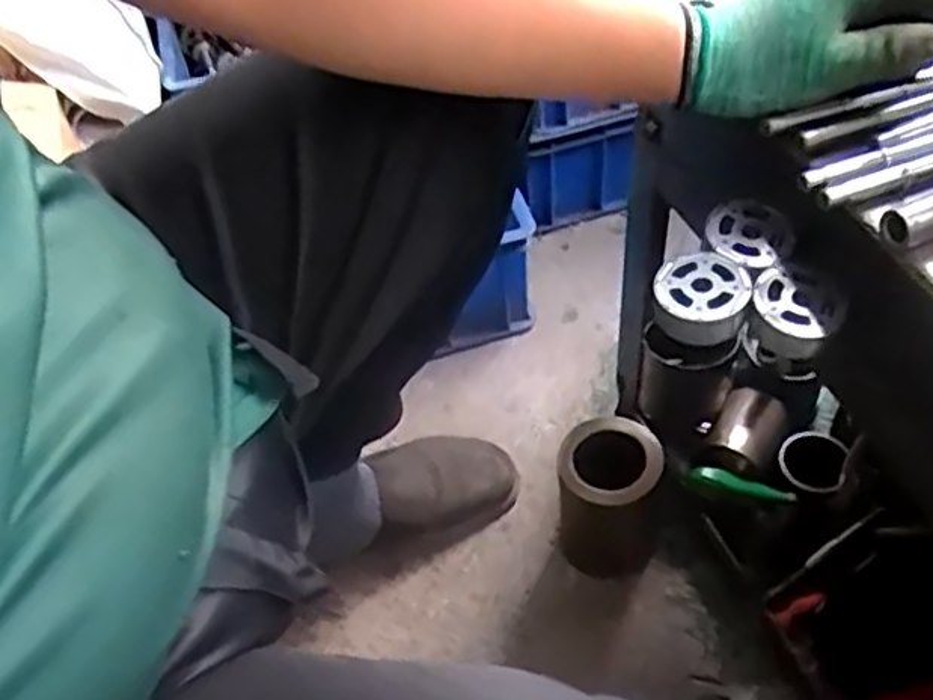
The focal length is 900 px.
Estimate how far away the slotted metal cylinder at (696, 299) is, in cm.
50.7
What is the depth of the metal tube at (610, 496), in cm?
80.2
